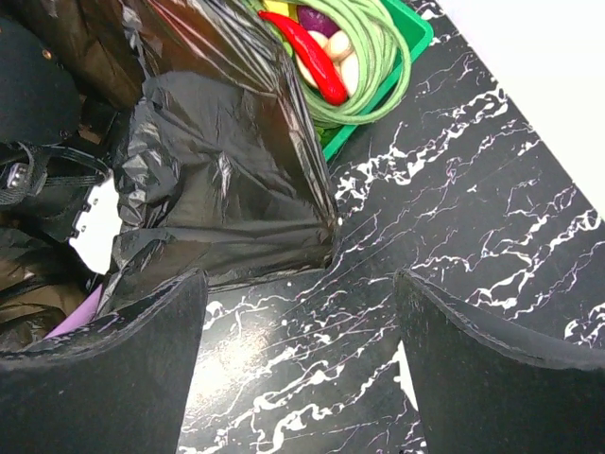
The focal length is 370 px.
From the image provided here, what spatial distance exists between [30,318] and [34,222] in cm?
6.9

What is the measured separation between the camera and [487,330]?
0.277ft

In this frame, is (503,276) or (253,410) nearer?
(253,410)

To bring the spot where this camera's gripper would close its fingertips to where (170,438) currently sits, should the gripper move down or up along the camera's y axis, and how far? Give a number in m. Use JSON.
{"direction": "down", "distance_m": 0.042}

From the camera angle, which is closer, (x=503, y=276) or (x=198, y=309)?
(x=198, y=309)

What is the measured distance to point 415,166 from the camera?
20.07 inches

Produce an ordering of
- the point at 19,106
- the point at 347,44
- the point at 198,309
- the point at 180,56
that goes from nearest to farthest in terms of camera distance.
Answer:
the point at 198,309
the point at 19,106
the point at 180,56
the point at 347,44

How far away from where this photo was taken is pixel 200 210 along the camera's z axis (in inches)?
7.25

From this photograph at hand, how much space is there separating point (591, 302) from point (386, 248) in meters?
0.290

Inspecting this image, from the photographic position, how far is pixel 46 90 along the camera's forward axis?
0.568ft

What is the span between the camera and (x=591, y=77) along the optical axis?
41.9cm

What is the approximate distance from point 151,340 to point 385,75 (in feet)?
1.454

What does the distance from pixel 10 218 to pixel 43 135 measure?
0.121m

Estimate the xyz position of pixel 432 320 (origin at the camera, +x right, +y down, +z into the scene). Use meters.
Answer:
(0.036, 0.025, 0.105)

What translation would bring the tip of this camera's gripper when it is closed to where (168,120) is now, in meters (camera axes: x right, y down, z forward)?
(-0.062, -0.071, 0.023)

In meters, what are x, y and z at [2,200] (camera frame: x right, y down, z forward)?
(-0.177, -0.017, 0.213)

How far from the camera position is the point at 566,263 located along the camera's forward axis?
50.2 centimetres

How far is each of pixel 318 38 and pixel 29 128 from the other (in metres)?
0.402

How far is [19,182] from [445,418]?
242 mm

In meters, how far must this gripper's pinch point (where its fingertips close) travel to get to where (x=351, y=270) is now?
0.343

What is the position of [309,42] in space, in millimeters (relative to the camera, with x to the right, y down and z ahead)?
(4, -231, 450)

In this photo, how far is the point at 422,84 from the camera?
528 mm

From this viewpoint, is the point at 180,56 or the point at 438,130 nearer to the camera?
the point at 180,56

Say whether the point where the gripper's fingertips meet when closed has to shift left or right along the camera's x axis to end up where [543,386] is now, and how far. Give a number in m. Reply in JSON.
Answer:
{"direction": "right", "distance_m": 0.039}

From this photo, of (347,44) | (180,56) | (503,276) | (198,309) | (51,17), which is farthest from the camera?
(503,276)

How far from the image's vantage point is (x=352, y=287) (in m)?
0.483

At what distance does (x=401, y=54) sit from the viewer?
0.433 m
